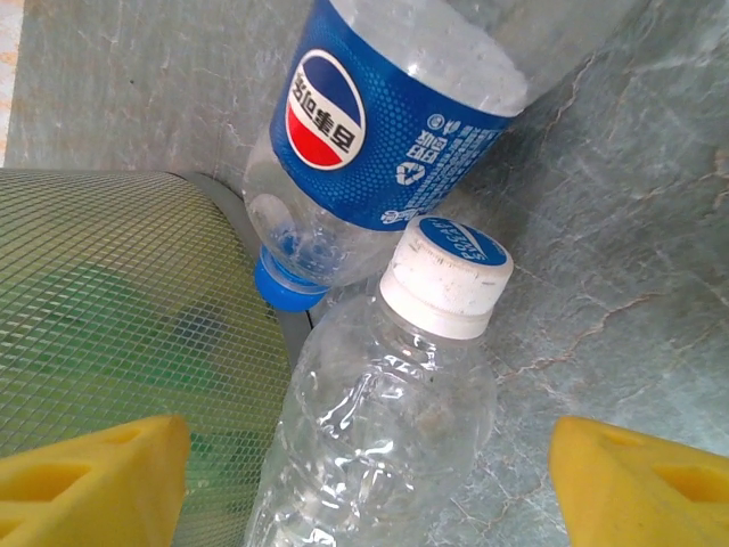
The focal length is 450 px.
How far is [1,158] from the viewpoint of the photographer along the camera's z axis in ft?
1.797

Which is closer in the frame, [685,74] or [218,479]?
[685,74]

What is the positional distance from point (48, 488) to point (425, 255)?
8.4 cm

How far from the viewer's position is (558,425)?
0.091 meters

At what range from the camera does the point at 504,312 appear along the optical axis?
5.74 inches

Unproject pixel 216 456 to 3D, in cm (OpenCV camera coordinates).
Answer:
(-5.7, 7.0, 16.5)

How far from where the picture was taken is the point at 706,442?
11.5 cm

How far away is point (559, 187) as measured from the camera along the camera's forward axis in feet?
0.417

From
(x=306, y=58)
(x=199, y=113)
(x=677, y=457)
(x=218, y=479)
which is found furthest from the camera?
(x=199, y=113)

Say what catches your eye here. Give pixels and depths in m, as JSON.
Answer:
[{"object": "Pepsi bottle", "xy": [382, 125], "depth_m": 0.096}]

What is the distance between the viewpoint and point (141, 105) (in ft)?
0.916

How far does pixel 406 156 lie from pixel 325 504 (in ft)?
0.323

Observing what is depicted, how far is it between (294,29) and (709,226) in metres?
0.163

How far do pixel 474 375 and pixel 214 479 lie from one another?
108mm

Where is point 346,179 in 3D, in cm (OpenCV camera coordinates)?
(-0.5, -2.2, 10.8)

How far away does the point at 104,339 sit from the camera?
0.147 meters

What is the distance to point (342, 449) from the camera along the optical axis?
119mm

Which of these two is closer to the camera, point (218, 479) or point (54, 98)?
point (218, 479)
